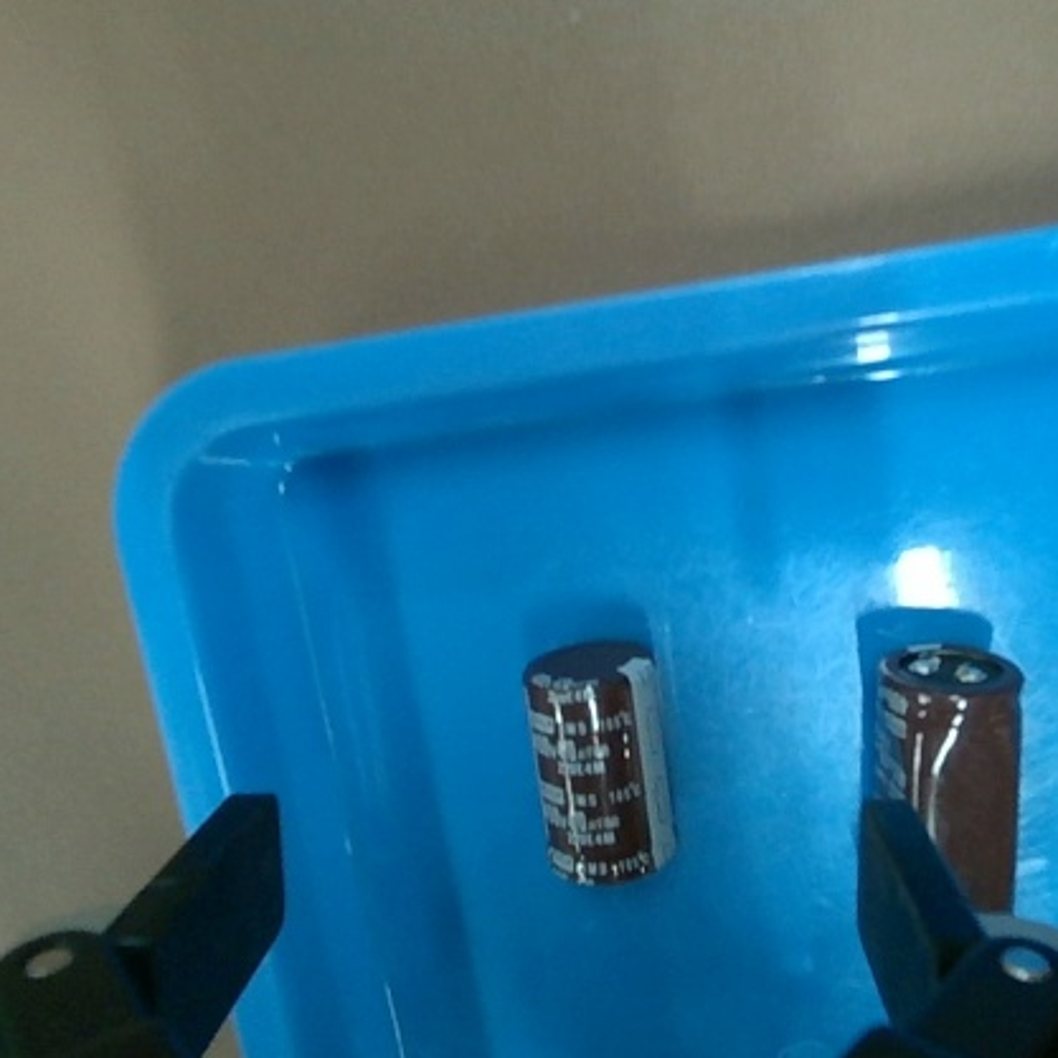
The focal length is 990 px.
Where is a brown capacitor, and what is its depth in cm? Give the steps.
Position in the image: (947, 698)
Edge pixels: (879, 776), (1018, 780)
Size in the image = √((1018 - 879)² + (780 - 776)²) = 139 px
Real size ≈ 2.8 cm
Distance from the camera = focal length · real size / size in the image = 990 · 2.8 / 139 = 19.9 cm
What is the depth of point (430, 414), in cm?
20.9
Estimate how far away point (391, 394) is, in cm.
19.7
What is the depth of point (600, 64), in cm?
21.1
